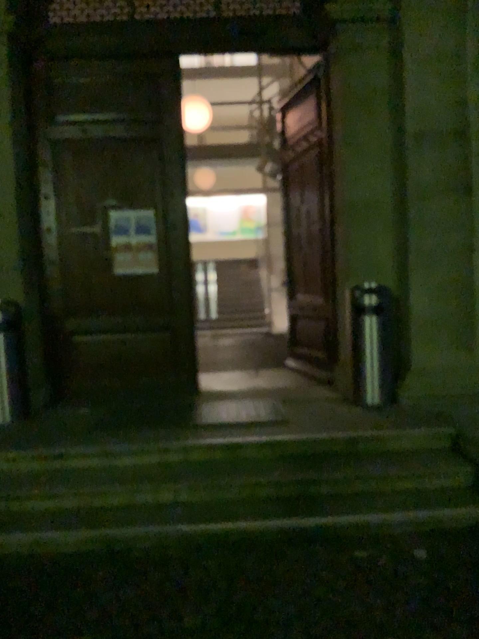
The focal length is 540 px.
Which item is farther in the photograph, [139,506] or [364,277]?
[364,277]

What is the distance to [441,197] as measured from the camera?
4.62 meters

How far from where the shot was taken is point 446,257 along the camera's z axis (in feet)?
15.2

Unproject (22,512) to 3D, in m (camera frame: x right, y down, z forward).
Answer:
(-1.35, 1.25, 3.40)

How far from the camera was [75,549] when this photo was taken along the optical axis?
123 inches

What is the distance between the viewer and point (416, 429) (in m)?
4.05

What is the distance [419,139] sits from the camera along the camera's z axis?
4.61 metres

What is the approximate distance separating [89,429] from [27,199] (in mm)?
2236

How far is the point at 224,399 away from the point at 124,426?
0.97m

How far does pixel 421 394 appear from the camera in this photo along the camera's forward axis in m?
4.72

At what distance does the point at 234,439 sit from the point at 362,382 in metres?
1.30

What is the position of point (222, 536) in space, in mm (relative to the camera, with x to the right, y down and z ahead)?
(-96, 1313, 3176)

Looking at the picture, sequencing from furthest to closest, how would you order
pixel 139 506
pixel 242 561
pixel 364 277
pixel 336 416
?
1. pixel 364 277
2. pixel 336 416
3. pixel 139 506
4. pixel 242 561

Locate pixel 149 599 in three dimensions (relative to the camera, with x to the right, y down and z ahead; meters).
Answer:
(-0.44, 1.41, 2.67)

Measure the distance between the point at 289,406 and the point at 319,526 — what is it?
1473mm

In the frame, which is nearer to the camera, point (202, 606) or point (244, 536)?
point (202, 606)

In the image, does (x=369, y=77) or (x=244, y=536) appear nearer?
(x=244, y=536)

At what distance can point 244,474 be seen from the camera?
12.0 feet

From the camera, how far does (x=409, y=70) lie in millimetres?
4582

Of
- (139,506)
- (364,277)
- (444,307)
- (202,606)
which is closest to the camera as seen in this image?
(202,606)

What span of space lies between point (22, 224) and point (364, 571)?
3971 millimetres

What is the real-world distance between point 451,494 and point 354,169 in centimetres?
289

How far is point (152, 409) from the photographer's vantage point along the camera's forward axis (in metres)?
4.62
